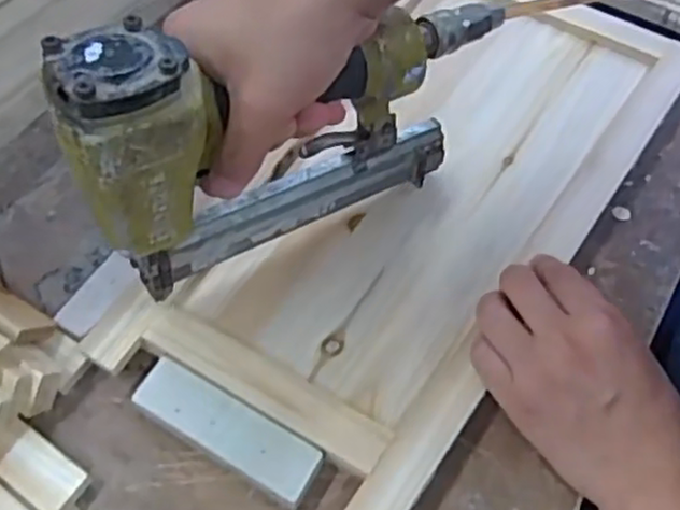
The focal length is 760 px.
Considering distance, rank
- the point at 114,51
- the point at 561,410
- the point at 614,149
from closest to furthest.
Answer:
the point at 114,51 < the point at 561,410 < the point at 614,149

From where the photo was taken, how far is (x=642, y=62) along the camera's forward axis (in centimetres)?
59.4

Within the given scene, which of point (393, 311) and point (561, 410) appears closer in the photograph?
point (561, 410)

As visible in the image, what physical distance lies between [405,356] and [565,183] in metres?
0.188

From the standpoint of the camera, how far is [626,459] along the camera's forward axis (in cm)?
37.9

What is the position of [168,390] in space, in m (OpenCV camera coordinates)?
(-0.097, 0.076, 0.438)

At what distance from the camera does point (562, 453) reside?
1.321 feet

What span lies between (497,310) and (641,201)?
0.610ft

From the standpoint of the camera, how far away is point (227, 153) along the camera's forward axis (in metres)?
0.370

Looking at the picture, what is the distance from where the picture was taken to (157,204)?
36.2cm

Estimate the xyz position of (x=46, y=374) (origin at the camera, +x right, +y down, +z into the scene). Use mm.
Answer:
(-161, 66, 429)

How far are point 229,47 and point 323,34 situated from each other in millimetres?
43

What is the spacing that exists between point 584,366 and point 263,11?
236 mm

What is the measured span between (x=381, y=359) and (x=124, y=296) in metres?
0.159

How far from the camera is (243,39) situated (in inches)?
13.48

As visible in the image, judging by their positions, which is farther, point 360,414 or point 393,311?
point 393,311

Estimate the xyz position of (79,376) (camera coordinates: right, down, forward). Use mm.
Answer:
(-151, 70, 451)

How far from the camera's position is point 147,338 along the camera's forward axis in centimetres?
45.3

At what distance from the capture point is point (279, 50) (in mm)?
343

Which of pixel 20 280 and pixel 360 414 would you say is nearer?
pixel 360 414

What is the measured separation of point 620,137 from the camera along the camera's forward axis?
562 millimetres

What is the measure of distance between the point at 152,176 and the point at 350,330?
16.8 cm

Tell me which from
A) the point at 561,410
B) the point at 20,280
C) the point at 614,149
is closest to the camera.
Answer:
the point at 561,410
